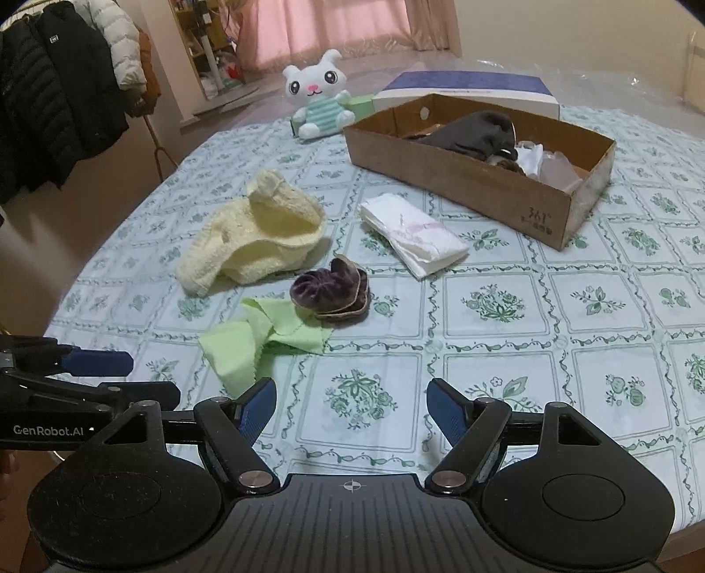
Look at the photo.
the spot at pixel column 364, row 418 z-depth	21.8 centimetres
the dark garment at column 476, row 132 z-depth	34.0 centimetres
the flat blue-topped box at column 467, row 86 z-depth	51.9 centimetres
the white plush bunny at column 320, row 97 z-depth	54.1 centimetres
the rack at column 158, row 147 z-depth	134.8 centimetres
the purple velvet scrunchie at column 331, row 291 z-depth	26.2 centimetres
